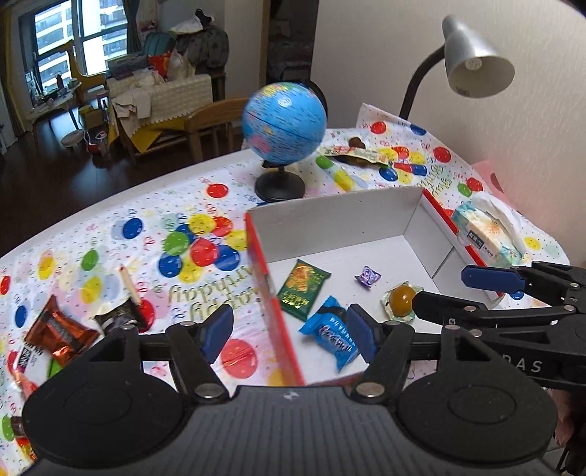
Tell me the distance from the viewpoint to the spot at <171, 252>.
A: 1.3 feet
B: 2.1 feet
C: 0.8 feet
A

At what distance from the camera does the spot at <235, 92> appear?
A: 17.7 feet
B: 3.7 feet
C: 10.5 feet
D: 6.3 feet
D

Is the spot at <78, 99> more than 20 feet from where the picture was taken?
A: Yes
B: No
B

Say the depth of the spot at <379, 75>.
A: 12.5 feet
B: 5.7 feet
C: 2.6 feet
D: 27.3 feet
C

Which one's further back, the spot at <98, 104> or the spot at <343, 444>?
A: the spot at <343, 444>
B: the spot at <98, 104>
B

